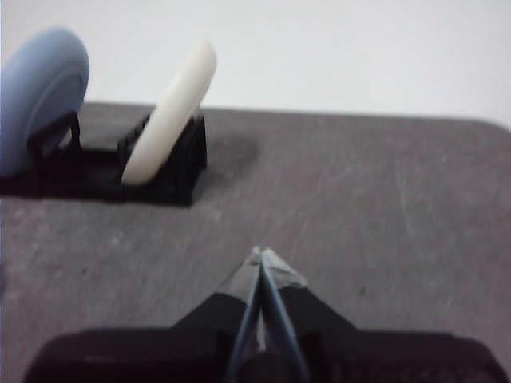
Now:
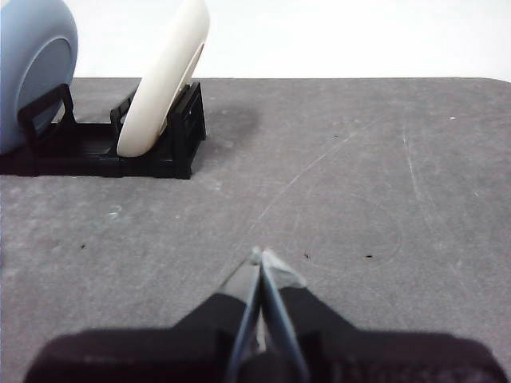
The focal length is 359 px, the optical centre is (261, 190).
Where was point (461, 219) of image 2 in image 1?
[451, 257]
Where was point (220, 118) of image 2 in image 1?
[221, 148]
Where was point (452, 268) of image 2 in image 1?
[442, 306]
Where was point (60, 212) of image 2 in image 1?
[63, 237]
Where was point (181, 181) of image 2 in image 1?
[182, 209]
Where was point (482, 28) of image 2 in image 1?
[474, 72]
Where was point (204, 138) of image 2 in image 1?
[206, 168]
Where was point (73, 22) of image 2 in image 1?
[86, 57]
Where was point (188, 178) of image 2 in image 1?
[189, 206]
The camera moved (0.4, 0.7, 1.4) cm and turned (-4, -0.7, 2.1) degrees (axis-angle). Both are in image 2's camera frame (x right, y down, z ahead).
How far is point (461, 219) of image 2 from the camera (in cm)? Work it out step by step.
Same point in image 1: (451, 257)
Lens distortion: small
Corrected for the turn = (451, 257) rotated by (4, 0.7, -2.1) degrees = (457, 225)
Shift in y = 225 - 219 = 6 px, too small to triangulate
Depth by eye ≈ 34.4 cm
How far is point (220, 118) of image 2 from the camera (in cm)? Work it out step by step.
Same point in image 1: (221, 148)
Lens distortion: small
Corrected for the turn = (221, 148) rotated by (4, 0.7, -2.1) degrees = (223, 124)
Shift in y = 124 - 118 = 6 px, too small to triangulate
Depth by eye ≈ 56.5 cm
